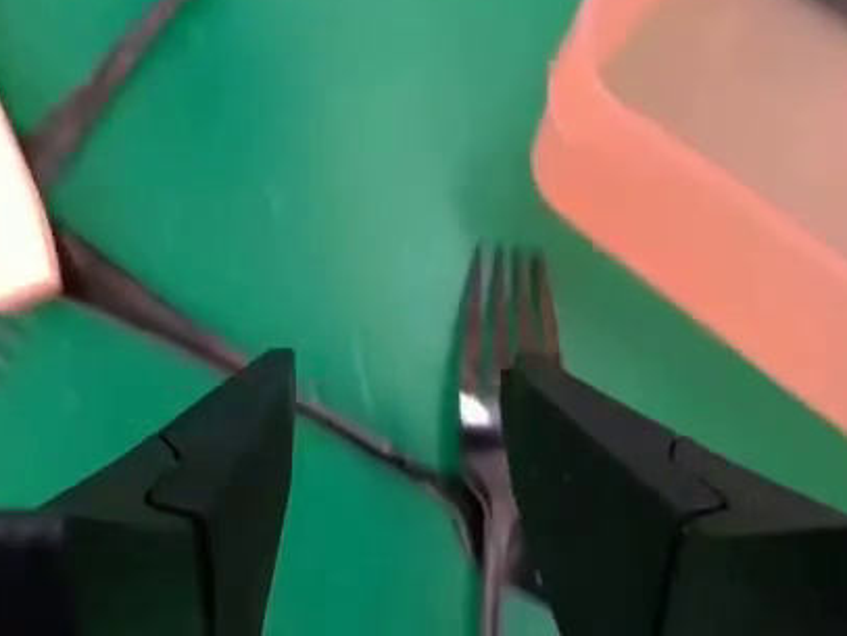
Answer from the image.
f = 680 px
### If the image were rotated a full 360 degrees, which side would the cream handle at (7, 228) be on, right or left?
left

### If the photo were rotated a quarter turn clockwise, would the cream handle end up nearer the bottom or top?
top

